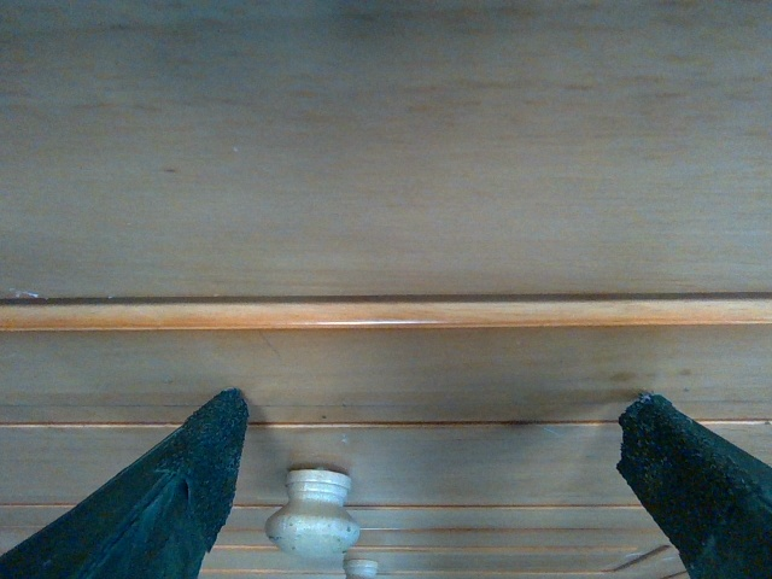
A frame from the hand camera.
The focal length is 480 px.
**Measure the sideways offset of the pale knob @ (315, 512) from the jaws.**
That's 1.0 inches to the left.

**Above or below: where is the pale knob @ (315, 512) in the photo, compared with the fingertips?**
In the photo, the pale knob @ (315, 512) is below the fingertips.

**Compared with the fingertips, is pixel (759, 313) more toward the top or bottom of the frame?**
Pixel (759, 313) is nearer the top of the frame than the fingertips.

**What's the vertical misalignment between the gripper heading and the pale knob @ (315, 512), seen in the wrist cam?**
Go 1.7 inches down.

